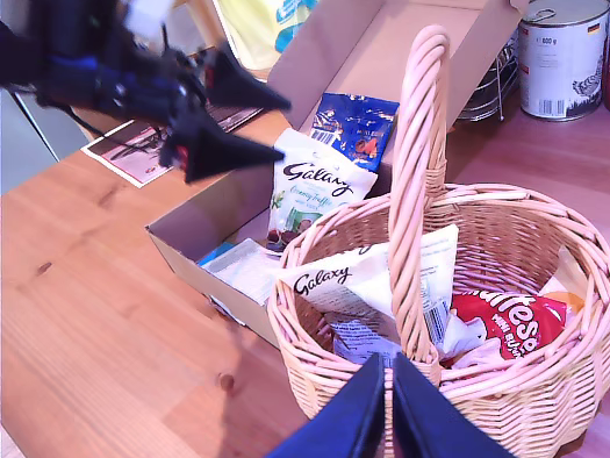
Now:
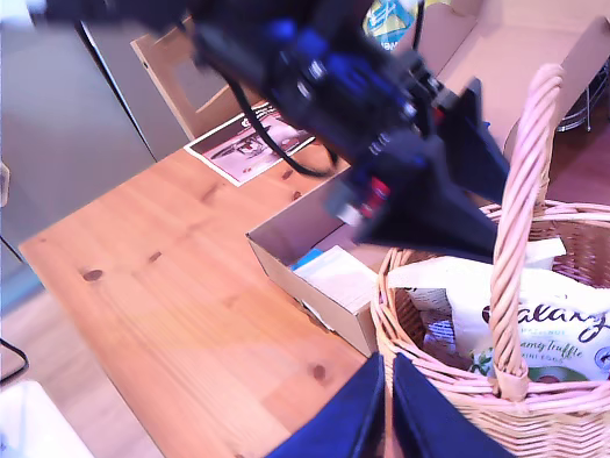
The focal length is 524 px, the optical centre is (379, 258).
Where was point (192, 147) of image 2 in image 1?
[90, 148]
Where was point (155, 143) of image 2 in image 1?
[58, 149]
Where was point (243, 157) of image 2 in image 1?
[146, 157]
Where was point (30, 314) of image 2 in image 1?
out of view
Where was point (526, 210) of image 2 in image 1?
[418, 178]
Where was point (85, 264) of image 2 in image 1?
out of view
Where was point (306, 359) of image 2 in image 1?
[212, 369]
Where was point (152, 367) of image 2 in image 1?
[38, 390]
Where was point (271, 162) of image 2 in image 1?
hidden
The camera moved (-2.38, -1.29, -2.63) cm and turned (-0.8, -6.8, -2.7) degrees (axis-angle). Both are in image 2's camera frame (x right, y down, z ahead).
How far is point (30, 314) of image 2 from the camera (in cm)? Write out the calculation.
Match in image 1: out of view, so can't triangulate
Depth: about 175.8 cm
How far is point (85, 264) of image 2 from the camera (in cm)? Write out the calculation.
Match in image 1: out of view, so can't triangulate
Depth: about 70.3 cm
